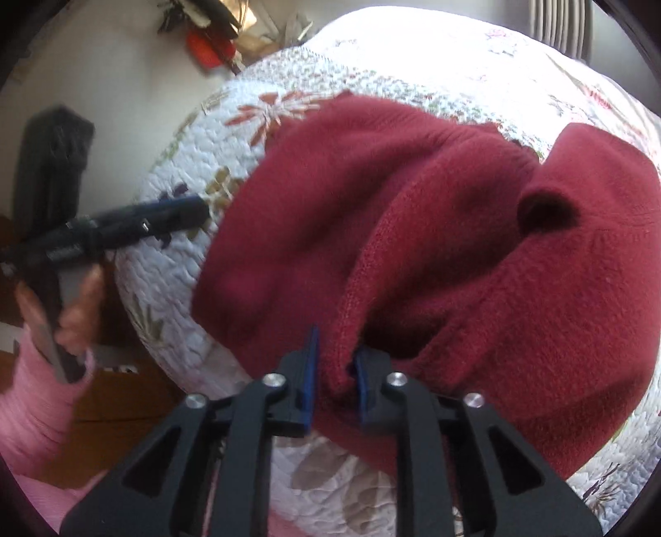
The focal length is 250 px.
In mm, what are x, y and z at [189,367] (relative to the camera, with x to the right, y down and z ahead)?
(-155, 106, 232)

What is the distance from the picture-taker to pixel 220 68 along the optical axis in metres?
1.530

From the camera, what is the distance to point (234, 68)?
1.531 m

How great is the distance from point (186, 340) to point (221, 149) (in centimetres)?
22.8

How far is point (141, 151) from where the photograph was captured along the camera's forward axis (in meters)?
1.475

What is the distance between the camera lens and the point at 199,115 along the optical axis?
0.317m

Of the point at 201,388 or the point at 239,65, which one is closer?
the point at 201,388

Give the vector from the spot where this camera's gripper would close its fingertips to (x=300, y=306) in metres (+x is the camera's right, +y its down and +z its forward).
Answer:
(-0.018, -0.017, 0.013)

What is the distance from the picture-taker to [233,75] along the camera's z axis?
1.694 m

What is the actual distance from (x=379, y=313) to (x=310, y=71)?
0.448 metres

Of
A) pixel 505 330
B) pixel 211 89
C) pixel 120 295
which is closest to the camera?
pixel 505 330

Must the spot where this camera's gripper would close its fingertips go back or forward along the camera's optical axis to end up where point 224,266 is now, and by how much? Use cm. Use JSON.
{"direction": "forward", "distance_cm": 3.8}

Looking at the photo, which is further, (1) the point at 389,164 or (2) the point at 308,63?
(2) the point at 308,63

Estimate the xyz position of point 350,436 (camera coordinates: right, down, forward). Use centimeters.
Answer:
(1.0, 8.2, 10.6)

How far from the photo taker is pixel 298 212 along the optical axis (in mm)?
157

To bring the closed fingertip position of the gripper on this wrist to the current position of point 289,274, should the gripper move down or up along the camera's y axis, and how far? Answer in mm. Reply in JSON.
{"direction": "up", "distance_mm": 34}

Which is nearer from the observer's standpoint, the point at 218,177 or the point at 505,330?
the point at 505,330

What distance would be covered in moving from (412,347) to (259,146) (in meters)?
0.248

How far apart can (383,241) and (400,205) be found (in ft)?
0.058

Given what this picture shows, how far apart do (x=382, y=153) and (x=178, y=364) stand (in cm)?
29.6

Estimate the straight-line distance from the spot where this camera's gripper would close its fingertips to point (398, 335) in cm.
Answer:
3.5

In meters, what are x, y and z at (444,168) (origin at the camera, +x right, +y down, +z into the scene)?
(0.053, -0.048, 0.103)

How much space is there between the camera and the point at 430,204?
103 mm

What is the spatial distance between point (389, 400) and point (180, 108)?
96.44 inches

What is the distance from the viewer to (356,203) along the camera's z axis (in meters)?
0.152

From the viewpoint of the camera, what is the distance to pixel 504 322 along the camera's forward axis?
83 mm

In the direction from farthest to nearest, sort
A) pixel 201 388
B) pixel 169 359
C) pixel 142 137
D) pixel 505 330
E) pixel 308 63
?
1. pixel 142 137
2. pixel 308 63
3. pixel 169 359
4. pixel 201 388
5. pixel 505 330
